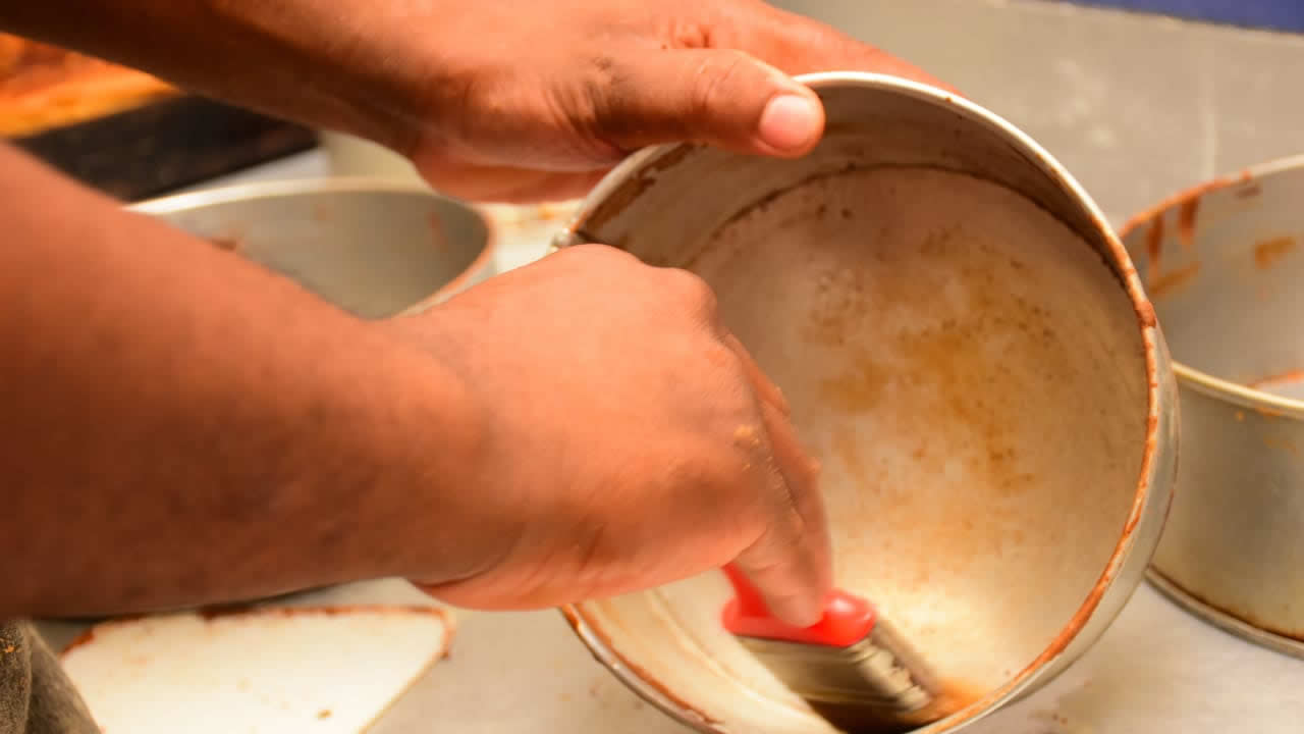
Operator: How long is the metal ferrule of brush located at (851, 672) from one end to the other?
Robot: 2.2 in
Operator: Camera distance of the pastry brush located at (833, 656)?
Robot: 17.0 in
